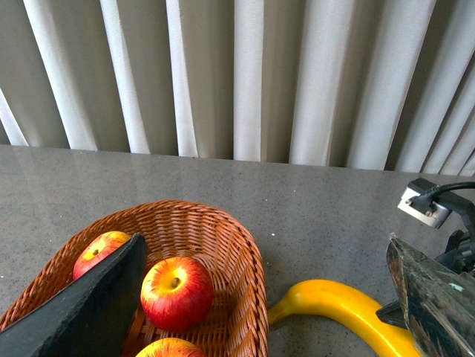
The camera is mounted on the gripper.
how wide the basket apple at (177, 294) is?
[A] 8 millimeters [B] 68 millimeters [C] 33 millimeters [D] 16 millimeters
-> [B]
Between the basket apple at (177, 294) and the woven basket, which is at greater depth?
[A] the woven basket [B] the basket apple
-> [A]
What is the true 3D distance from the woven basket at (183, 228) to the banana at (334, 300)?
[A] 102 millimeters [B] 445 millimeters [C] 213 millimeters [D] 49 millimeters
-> [C]
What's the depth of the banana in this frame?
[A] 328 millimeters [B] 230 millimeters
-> [A]
